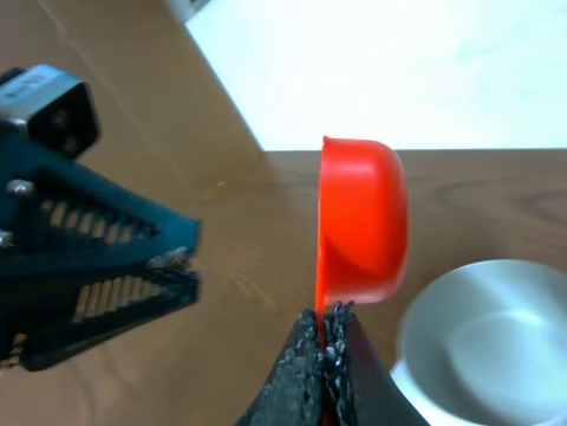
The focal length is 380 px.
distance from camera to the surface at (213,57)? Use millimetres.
922 mm

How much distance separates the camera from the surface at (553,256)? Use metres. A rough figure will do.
0.34 m

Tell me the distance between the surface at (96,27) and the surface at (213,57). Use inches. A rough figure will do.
10 in

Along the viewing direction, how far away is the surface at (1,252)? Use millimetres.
134 mm

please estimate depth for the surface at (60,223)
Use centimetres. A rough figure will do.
16 cm

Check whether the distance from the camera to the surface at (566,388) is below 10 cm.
no

